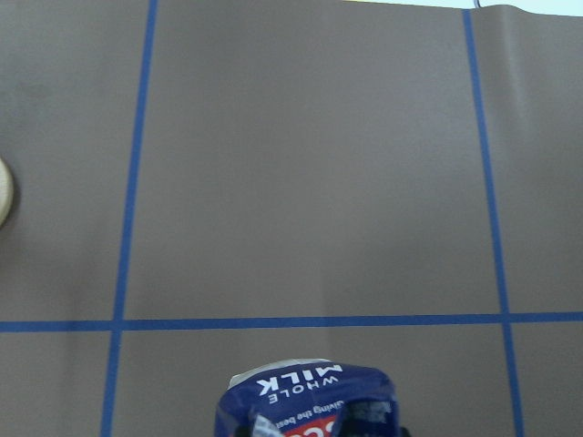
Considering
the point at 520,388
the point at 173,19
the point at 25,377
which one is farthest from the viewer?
the point at 173,19

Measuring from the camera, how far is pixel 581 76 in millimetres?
549

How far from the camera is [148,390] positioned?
40.3 centimetres

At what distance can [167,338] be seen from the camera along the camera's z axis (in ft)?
1.364

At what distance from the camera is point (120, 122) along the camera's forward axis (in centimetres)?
46.4

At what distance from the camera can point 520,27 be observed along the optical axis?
0.555 m

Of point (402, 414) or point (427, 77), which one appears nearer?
point (402, 414)

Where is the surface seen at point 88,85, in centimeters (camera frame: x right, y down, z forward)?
(-22.6, -15.1, 47.1)

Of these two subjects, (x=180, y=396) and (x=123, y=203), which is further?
(x=123, y=203)

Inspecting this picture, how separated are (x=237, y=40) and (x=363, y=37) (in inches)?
6.11

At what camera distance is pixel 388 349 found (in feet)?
1.434

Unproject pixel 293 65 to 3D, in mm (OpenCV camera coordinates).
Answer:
(2, -186, 506)

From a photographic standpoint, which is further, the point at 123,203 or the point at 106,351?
the point at 123,203

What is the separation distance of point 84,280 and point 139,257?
57 millimetres

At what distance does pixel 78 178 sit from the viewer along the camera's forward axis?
1.457 ft

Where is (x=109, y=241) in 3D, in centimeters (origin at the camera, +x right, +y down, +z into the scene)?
(-18.6, 2.1, 43.2)

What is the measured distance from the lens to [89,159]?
17.73 inches

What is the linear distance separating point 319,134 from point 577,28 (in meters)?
0.397

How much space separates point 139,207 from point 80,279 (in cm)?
9.1

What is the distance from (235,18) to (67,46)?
0.195 meters

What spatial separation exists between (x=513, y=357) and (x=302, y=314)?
0.754 ft

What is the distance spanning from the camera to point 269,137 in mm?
479

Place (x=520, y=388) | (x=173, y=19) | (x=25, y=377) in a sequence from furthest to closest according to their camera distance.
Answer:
1. (x=173, y=19)
2. (x=520, y=388)
3. (x=25, y=377)
